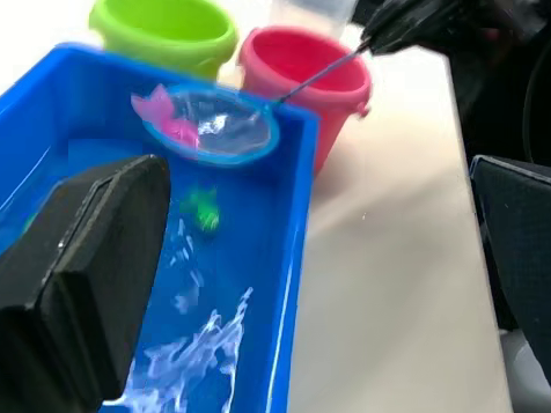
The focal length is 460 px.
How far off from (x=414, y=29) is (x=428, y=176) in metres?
0.184

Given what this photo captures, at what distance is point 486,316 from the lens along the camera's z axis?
0.344 m

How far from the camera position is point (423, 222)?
0.403m

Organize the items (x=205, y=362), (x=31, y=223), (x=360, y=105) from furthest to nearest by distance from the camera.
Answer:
1. (x=360, y=105)
2. (x=205, y=362)
3. (x=31, y=223)

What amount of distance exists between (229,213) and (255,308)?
8.0 centimetres

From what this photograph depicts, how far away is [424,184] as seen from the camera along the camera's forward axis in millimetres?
447

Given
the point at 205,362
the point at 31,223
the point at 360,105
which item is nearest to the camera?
the point at 31,223

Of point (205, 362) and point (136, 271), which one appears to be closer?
point (136, 271)

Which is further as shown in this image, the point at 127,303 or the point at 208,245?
the point at 208,245

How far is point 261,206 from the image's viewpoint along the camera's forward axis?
333mm

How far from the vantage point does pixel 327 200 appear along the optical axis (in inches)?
15.40

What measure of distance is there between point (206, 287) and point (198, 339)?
0.034 meters

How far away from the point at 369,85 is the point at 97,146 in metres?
0.206

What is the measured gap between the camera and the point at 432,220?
0.409m

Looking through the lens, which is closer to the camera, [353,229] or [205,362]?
[205,362]

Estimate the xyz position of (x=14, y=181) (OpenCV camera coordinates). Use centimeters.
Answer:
(-16.0, -1.6, 28.1)

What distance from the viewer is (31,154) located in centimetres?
29.3

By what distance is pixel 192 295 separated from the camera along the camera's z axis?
0.267m

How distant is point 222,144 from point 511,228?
23.8cm

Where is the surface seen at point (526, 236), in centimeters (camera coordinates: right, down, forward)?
(4.4, 0.5, 7.8)

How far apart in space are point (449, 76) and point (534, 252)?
634mm

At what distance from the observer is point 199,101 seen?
0.308m

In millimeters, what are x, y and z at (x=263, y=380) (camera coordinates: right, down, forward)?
(-5, 71, 190)
